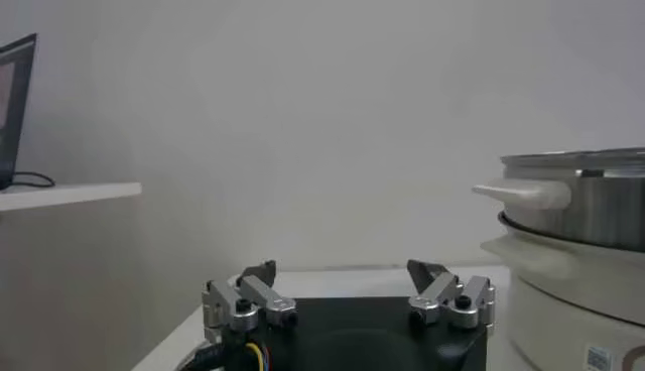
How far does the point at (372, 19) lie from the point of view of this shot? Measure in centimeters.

65 cm

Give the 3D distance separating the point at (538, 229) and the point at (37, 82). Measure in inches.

39 in

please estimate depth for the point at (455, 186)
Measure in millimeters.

669 mm

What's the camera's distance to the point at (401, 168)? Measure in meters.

0.68 m

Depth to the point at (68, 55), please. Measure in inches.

28 in

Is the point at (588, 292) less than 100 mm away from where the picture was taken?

No

